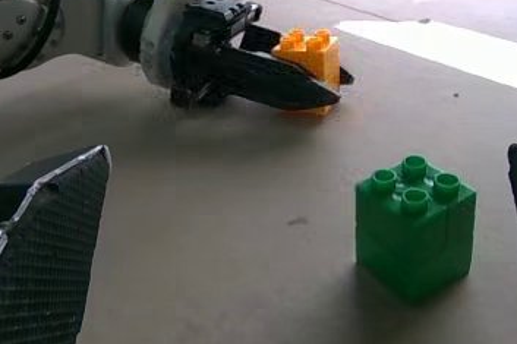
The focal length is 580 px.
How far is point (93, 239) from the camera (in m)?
0.094
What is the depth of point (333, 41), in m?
0.338
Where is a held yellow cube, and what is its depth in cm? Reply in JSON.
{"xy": [309, 59], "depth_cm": 33.1}
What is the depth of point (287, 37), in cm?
33.6
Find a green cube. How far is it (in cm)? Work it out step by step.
Location: (416, 227)
Edge pixels: (415, 155), (415, 302)
Apparent size = 302 - 155 = 147 px
Actual size ≈ 5.3 cm
Distance = focal length * actual size / apparent size = 580 * 5.3 / 147 = 20.9 cm
